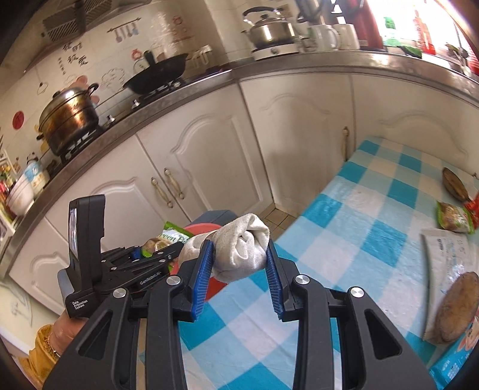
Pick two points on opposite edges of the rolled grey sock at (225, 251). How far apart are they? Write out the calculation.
Physical size ≈ 3.5 cm
Endpoints: (216, 229), (237, 280)
Size in the image = √((237 - 216)² + (280 - 229)²) = 55 px
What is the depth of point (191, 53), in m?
0.823
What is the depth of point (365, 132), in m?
0.373
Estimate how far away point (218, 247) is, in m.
0.108
